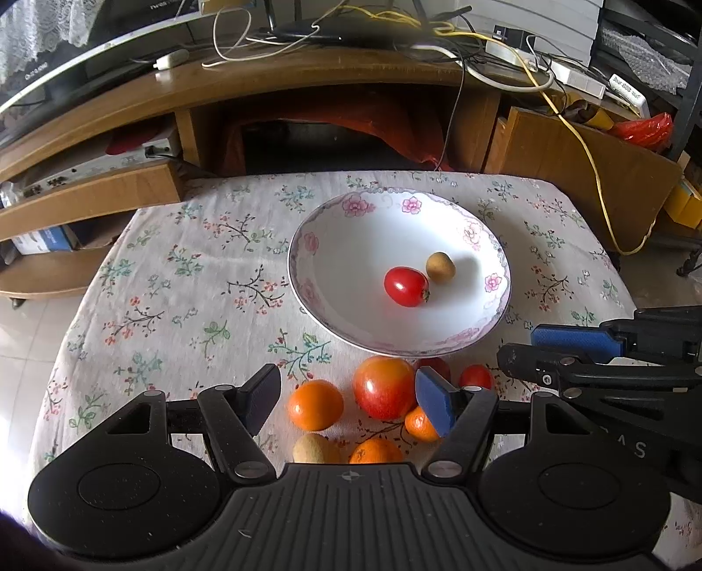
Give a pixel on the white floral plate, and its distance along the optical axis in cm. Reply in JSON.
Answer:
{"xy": [334, 303], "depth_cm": 25.0}

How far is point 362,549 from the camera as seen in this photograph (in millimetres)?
39

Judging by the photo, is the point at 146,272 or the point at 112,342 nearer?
the point at 112,342

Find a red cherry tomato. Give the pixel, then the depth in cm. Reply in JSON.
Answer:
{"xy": [406, 287], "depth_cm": 24.2}

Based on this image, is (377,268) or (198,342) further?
(377,268)

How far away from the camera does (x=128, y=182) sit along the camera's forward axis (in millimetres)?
318

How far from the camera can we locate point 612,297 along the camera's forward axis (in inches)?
10.40

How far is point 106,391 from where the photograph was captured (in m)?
0.20

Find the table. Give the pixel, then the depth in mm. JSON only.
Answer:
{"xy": [176, 281], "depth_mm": 274}

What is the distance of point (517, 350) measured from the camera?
5.84 inches

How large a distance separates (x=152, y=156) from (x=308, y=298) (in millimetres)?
280

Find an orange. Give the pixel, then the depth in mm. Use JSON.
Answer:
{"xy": [315, 404], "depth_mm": 190}

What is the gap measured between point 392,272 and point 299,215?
143 mm

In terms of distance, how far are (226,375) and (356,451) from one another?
4.33 inches

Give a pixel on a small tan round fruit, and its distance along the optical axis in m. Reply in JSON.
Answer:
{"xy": [440, 266], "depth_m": 0.262}

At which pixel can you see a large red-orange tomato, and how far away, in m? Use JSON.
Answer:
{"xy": [384, 392], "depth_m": 0.188}

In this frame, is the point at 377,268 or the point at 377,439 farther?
the point at 377,268

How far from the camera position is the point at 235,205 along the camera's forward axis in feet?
1.15

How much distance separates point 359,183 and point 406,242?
4.70 inches

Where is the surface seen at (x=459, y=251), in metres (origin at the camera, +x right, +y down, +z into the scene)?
(0.102, -0.042, 0.292)

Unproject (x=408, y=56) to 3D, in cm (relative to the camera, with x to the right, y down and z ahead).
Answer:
(7.4, -30.2, 32.7)

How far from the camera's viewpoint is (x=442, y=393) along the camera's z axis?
10.8cm

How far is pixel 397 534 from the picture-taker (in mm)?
42
